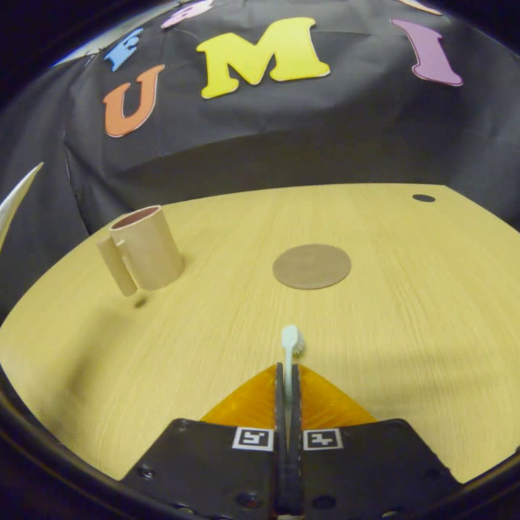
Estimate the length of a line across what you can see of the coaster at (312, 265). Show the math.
Physical size ≈ 8.7 cm
Opposite edges: (272, 266), (351, 266)
Size in the image = 351 - 272 = 79 px
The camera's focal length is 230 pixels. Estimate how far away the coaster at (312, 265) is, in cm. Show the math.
Distance = focal length * physical size / size in the image = 230 * 8.7 / 79 = 25.3 cm
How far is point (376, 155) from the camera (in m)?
0.48
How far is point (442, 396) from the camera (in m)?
0.11
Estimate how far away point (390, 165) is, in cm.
48.5
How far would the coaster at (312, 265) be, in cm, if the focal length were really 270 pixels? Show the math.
Distance = focal length * physical size / size in the image = 270 * 8.7 / 79 = 29.7 cm
